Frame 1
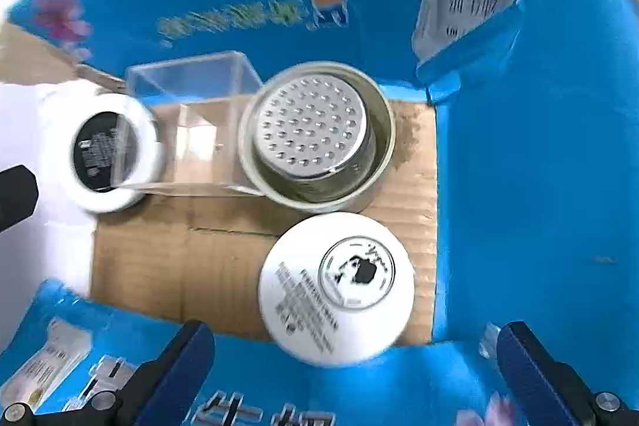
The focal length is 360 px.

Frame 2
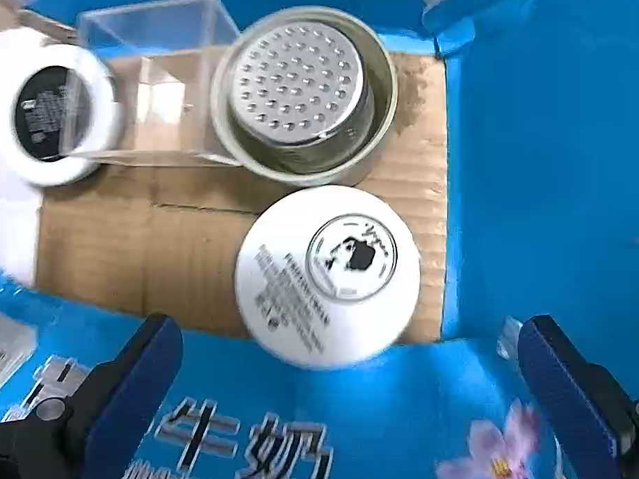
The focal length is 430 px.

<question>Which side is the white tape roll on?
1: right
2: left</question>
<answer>2</answer>
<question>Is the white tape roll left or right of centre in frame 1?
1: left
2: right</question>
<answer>1</answer>
